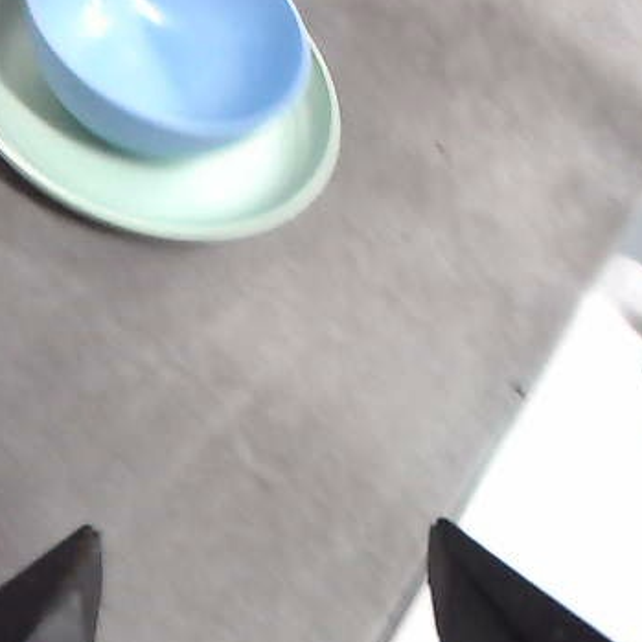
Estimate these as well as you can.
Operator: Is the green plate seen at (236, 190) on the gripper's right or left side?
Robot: Should be left.
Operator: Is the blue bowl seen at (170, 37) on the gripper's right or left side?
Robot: Should be left.
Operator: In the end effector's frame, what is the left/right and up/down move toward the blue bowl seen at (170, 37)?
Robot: It's 2.1 in left and 2.7 in up in the gripper's frame.
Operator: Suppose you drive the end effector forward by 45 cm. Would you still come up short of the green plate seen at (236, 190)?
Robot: no
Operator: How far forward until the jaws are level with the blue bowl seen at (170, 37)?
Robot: Looks like 14.7 in.
